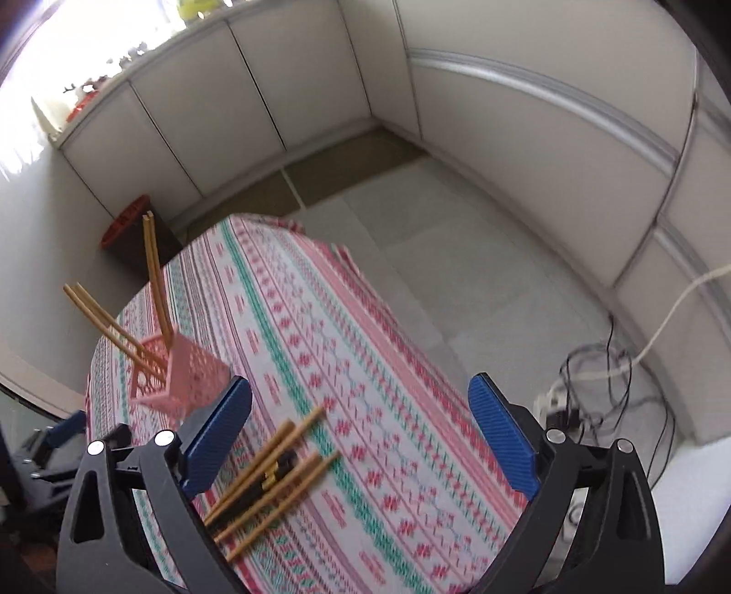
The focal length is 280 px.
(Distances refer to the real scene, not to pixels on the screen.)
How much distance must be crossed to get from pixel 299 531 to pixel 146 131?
119.9cm

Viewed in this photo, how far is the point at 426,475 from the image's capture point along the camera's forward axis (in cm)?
20.3

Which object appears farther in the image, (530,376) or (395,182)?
(395,182)

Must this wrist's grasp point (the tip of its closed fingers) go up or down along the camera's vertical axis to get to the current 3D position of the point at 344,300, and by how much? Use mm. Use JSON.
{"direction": "up", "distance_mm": 38}

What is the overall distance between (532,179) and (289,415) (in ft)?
2.02

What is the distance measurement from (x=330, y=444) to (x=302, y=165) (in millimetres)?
1103

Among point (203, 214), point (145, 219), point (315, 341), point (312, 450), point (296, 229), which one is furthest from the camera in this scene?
point (203, 214)

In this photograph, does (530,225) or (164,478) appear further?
(530,225)

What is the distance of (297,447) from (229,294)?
244 mm

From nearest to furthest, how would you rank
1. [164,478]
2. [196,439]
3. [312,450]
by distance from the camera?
[164,478]
[196,439]
[312,450]

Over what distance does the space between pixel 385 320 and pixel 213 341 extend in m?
0.23

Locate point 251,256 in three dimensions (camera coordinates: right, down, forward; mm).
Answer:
(-170, -71, 413)

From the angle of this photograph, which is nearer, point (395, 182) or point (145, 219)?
point (145, 219)

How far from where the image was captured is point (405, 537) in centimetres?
17.6

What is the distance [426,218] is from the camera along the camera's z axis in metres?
0.72

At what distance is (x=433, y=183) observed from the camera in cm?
80.0

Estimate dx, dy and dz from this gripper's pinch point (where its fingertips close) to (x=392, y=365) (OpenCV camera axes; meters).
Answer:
(0.029, 0.024, 0.137)

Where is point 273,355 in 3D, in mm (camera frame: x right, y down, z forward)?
(-99, 60, 305)

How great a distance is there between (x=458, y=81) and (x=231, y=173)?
90.6 cm

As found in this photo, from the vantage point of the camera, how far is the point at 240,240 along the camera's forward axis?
1.444 feet

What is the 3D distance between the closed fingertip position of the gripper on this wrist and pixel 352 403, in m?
0.14

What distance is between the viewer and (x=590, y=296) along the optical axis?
48.5cm

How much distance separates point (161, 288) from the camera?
20.3 centimetres

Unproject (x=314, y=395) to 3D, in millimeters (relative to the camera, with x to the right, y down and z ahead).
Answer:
(-47, 94, 269)

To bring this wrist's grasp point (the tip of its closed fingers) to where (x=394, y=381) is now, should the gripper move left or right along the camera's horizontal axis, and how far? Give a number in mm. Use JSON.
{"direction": "right", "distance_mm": 30}

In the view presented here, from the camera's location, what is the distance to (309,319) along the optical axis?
0.32 meters

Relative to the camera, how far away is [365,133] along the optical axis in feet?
3.60
